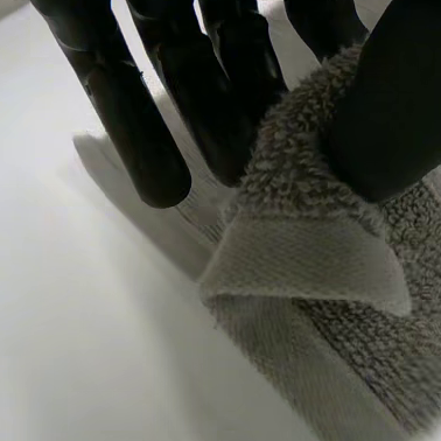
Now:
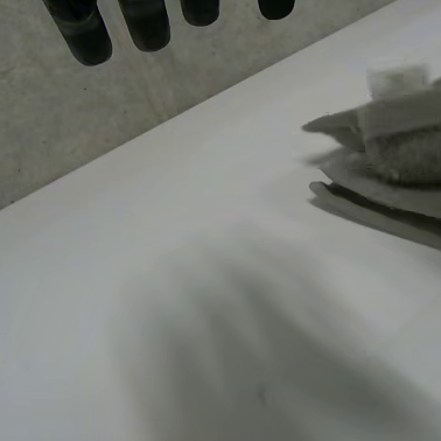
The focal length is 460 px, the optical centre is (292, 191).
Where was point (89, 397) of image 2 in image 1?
[127, 202]
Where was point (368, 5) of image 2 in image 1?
out of view
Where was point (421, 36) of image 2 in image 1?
out of view
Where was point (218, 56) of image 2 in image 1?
out of view
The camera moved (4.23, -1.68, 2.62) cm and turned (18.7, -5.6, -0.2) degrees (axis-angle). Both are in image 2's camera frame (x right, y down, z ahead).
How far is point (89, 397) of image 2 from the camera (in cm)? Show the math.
Match in image 1: (127, 202)
Lens distortion: small
Without the rotation = (127, 202) rotated by (-18.7, 5.6, 0.2) degrees = (168, 356)
Disparity in x = 168 - 89 = 79 px
Pixels from centre = 168 - 292 = -124 px
Depth = (focal length × move right - pixels from centre × move ahead) / disparity = (460 × 4.23 - (-124) × 2.62) / 79 = (1945.8 - (-324.88)) / 79 = 2270.68 / 79 = 28.7 cm
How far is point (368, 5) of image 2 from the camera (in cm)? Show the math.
Match in image 1: out of view, so can't triangulate
Depth by eye ≈ 83.0 cm
